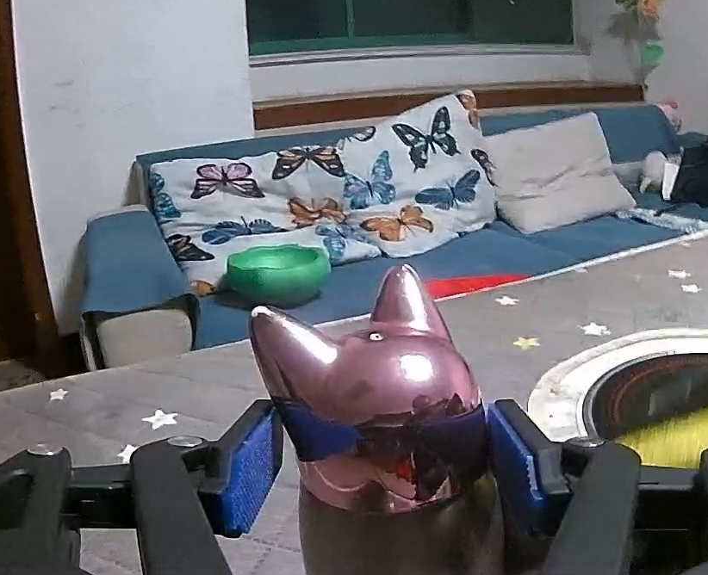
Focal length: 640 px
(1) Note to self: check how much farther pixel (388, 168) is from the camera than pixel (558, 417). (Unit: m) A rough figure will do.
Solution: 1.6m
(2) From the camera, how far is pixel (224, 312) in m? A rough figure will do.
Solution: 1.5m
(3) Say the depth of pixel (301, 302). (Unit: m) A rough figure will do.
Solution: 1.6m
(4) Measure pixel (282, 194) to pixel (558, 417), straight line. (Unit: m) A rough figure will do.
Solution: 1.6m
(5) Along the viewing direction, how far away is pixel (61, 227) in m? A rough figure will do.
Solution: 1.9m
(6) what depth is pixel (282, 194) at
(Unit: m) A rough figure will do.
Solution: 1.9m
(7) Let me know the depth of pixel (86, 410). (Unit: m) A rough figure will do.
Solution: 0.5m
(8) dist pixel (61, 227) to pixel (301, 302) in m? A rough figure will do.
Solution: 0.9m
